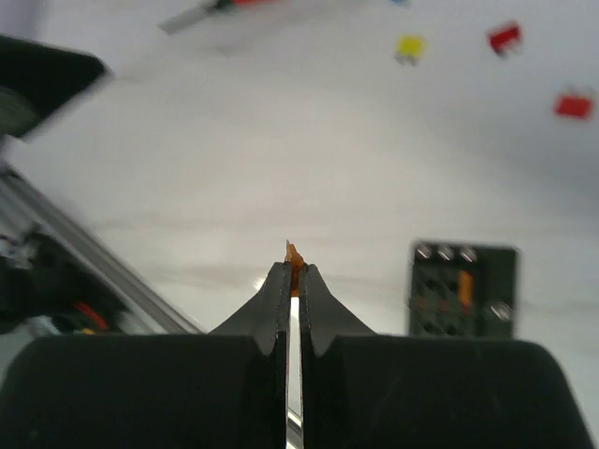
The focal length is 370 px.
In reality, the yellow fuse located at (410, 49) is 22 mm wide.
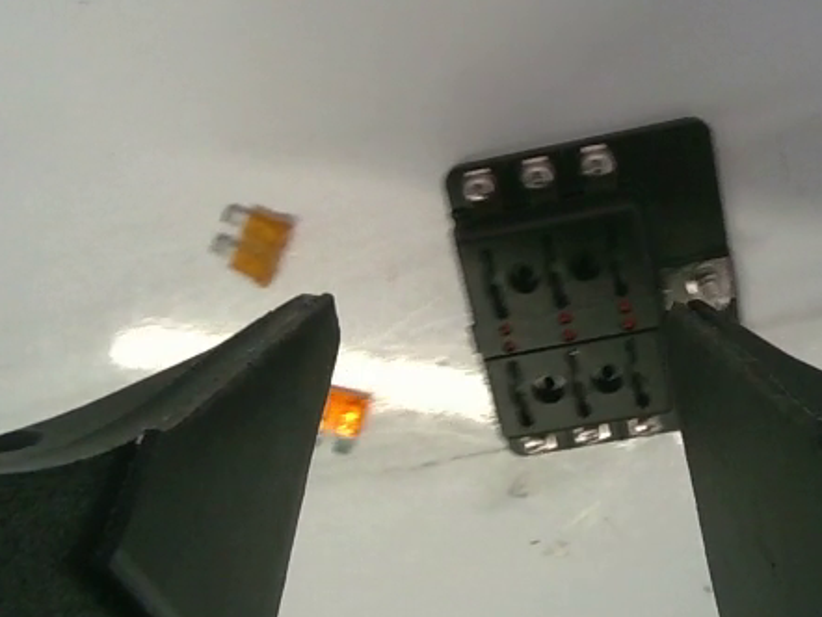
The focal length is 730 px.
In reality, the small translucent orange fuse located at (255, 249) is 17 mm wide.
